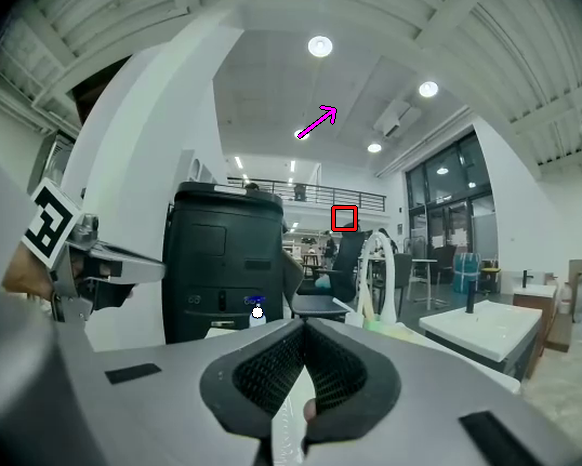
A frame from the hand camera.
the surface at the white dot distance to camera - 40 cm.
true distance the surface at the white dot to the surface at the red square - 627 cm.
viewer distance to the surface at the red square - 621 cm.
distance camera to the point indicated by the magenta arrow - 437 cm.
